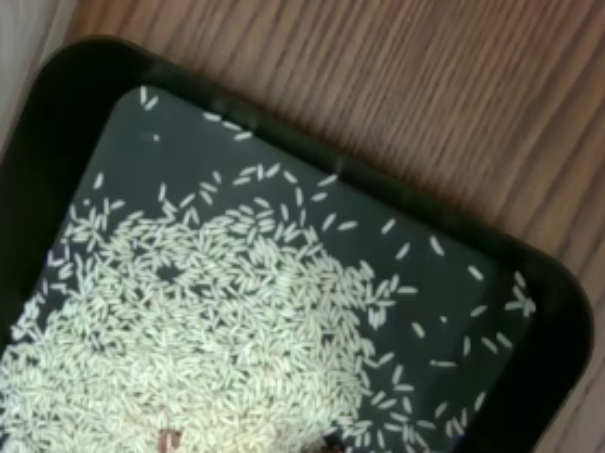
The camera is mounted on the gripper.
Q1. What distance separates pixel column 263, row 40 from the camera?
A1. It's 9.8 in away.

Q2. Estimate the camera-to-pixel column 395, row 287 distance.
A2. Estimated at 9.7 in.

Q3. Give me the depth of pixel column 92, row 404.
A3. Around 10.5 in.

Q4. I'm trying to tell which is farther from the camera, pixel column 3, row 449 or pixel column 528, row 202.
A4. It's pixel column 3, row 449.

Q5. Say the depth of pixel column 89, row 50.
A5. Its depth is about 8.7 in.

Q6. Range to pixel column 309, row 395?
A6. I'd say 10.0 in.

